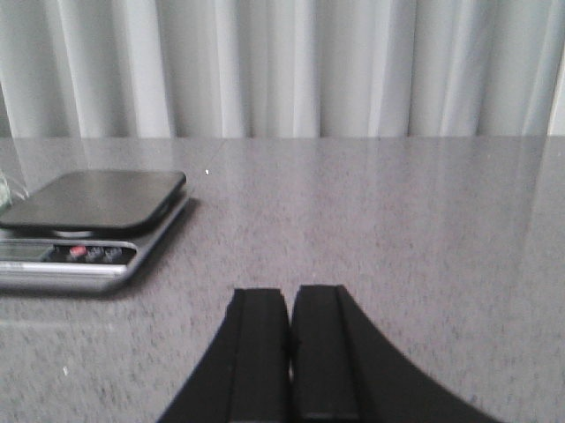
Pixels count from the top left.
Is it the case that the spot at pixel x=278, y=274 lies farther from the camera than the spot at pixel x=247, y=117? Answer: No
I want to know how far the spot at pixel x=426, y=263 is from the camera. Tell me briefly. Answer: Depth: 14.4 inches.
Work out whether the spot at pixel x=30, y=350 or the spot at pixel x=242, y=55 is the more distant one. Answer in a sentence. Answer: That would be the spot at pixel x=242, y=55.
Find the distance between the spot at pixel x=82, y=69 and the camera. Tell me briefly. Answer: Approximately 30.0 inches.
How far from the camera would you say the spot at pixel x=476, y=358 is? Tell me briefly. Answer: Depth: 10.3 inches.
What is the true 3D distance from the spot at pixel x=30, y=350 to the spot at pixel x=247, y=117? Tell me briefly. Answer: Around 22.8 inches, point to point.
